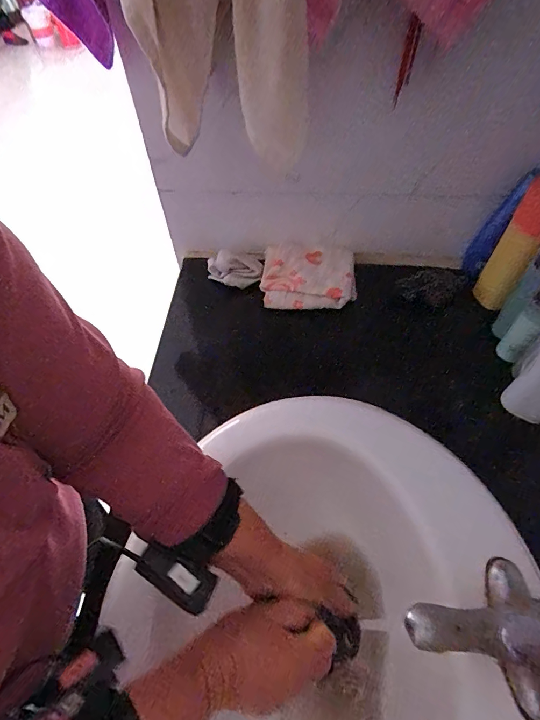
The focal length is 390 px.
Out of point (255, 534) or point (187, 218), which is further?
point (187, 218)

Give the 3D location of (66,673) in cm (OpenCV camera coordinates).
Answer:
(-14.8, 22.9, 28.1)

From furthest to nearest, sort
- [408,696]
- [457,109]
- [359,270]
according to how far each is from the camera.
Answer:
[359,270]
[408,696]
[457,109]

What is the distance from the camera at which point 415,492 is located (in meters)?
0.454

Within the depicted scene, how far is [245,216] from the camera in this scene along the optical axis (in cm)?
64.4

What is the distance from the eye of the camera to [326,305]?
24.49 inches

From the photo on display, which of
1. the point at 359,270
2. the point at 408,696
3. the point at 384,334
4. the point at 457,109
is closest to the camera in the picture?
the point at 457,109

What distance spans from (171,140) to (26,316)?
1.114 feet

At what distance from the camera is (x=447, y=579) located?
0.416 meters

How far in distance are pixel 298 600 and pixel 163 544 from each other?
0.139 meters

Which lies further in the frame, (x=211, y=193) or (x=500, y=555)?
(x=211, y=193)

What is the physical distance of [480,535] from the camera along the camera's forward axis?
41.6 cm

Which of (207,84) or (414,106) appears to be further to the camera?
(207,84)

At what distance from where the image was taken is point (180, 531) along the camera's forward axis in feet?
1.113

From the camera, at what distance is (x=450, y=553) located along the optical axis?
1.373 feet

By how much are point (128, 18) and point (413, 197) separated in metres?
0.388

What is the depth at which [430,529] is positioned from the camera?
43.4 centimetres

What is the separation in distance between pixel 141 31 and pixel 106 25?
119mm

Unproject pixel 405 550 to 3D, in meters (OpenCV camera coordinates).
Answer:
(0.157, 0.220, 0.447)

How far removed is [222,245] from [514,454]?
54.2 cm

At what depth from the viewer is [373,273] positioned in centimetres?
68.9

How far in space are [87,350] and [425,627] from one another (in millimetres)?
363

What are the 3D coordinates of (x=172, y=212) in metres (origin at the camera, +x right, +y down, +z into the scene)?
(-0.163, -0.247, 0.645)
